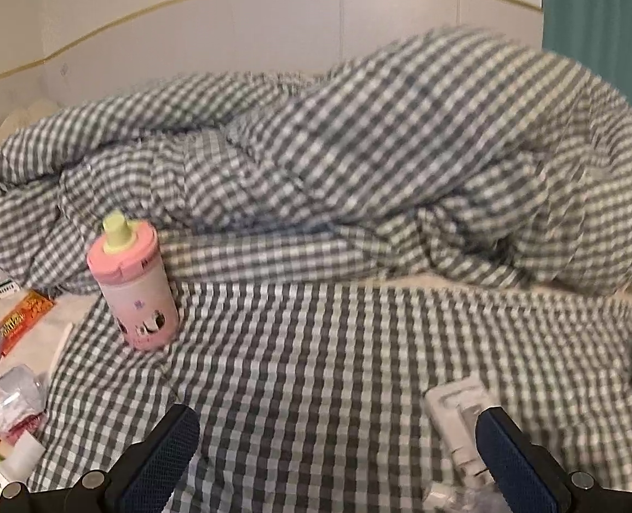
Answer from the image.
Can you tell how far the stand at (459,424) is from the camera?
The depth is 250 millimetres.
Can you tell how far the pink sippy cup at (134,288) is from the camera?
The depth is 321 millimetres.
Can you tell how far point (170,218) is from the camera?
The depth is 419 millimetres.
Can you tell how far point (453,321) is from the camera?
The depth is 370 millimetres.
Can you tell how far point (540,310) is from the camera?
The depth is 369 millimetres.
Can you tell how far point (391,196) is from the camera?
The depth is 388 millimetres.
